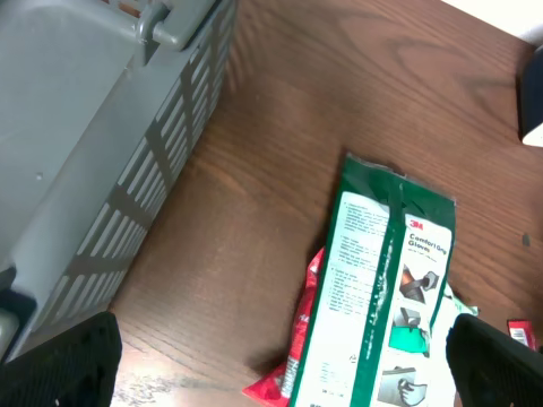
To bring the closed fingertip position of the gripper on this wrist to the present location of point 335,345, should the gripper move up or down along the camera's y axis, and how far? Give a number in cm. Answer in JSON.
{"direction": "down", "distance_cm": 9.3}

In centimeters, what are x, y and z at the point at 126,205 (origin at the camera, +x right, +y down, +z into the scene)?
(-8.6, 0.1, 22.0)

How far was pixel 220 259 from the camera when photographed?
378 millimetres

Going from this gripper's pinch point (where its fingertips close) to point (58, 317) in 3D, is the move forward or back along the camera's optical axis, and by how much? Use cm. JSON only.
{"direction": "forward", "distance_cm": 10.0}

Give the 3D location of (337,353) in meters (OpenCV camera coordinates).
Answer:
(0.059, 0.134, 0.325)

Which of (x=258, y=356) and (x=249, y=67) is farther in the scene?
(x=249, y=67)

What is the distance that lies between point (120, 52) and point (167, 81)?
10.12 inches

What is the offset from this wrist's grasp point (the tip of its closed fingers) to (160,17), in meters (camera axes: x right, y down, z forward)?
(-0.060, -0.132, 0.099)

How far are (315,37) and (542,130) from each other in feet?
0.96

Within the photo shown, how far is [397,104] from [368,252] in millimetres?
198

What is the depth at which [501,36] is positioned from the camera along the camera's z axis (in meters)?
0.48

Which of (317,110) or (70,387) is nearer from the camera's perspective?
(70,387)

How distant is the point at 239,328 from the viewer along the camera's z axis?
0.37 m

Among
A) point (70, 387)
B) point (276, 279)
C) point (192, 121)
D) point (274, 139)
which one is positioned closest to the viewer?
point (70, 387)

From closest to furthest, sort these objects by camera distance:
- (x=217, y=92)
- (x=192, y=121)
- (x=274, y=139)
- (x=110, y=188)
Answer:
(x=110, y=188), (x=192, y=121), (x=217, y=92), (x=274, y=139)

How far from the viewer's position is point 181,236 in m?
0.38

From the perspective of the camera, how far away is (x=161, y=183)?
0.29 meters

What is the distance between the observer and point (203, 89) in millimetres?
274

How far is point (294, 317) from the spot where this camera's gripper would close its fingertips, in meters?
0.29

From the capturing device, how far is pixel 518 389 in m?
0.07

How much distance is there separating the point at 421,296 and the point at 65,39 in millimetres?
460

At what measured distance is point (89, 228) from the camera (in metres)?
0.18

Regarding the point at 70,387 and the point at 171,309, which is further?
the point at 171,309

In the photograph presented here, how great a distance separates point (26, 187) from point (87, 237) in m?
0.24

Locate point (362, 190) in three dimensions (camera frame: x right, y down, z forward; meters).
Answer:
(0.093, -0.013, 0.374)

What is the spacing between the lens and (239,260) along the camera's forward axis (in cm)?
38.1

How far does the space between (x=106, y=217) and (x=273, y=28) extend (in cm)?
33.9
